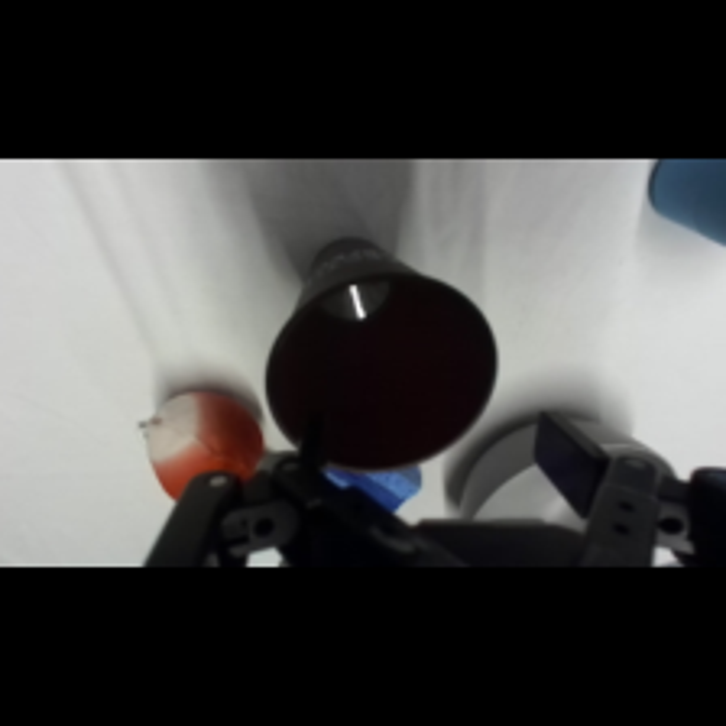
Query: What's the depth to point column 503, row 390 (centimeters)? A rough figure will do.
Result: 32 cm
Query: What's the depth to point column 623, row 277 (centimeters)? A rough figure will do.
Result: 29 cm
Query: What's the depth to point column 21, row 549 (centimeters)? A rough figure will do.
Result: 36 cm
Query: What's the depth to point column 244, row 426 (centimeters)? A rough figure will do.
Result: 27 cm
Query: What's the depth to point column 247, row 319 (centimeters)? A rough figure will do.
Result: 27 cm
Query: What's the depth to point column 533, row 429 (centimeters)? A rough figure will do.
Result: 33 cm
